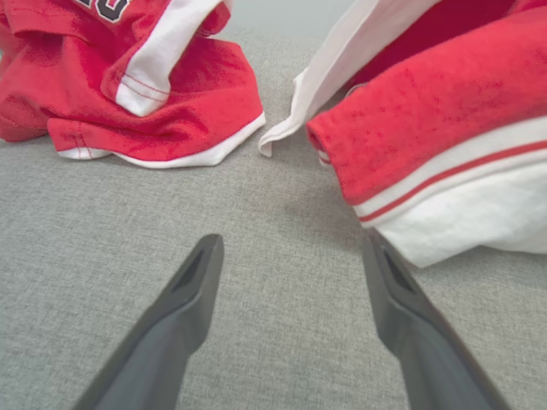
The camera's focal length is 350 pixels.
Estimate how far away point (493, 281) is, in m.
0.19
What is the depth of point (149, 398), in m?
0.06
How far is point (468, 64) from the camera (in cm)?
14.0
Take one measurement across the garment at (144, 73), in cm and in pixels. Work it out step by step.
Physical span ≈ 15.5 cm
Edge pixels: (0, 73), (253, 73)
Span in pixels = 253 − 0 = 253 px
